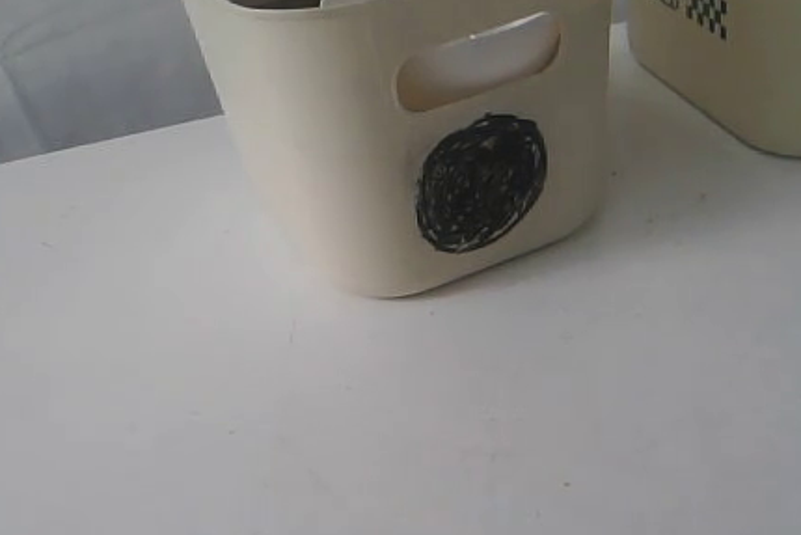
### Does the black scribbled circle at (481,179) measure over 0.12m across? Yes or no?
No

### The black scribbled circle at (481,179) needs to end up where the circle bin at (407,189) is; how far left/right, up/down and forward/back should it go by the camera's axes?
0.035m left, then 0.007m down, then 0.012m back

